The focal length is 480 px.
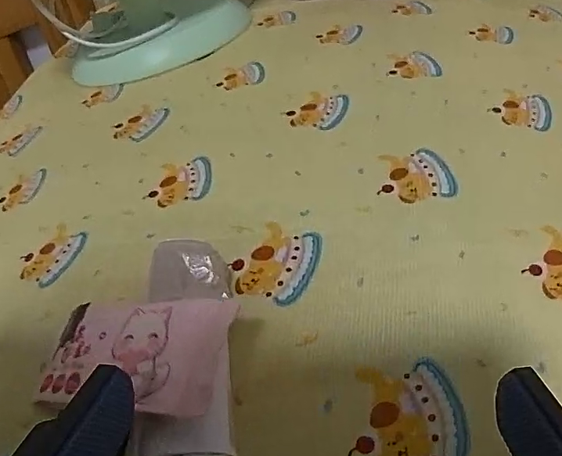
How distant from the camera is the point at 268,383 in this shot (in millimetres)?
152

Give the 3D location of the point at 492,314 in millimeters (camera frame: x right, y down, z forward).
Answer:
(73, 30, 153)

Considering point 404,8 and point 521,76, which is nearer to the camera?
point 521,76

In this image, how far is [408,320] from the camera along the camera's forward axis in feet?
0.52

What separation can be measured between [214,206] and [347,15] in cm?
24.4

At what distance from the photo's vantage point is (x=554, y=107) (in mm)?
234

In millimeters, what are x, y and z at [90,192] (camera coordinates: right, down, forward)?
(-106, -20, 253)

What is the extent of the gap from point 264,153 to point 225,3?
0.23m

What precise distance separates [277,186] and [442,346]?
11.0 cm

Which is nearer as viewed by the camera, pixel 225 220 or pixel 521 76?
pixel 225 220

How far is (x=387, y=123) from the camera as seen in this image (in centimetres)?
24.8

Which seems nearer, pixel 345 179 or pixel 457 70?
pixel 345 179

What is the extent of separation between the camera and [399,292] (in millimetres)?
168

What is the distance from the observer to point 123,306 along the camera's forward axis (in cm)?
16.3

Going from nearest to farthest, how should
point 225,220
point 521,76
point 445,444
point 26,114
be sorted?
point 445,444, point 225,220, point 521,76, point 26,114

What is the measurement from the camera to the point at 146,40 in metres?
0.36

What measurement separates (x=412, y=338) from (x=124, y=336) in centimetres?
9.6

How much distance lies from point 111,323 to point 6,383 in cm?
6.4

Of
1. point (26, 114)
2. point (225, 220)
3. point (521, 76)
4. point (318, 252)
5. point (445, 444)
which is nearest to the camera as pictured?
point (445, 444)

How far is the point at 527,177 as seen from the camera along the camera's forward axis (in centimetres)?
19.8

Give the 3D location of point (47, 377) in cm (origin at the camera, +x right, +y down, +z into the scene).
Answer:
(-9.1, 5.6, 16.4)

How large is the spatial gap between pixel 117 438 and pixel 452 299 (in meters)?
0.12

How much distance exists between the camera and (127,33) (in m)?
0.38
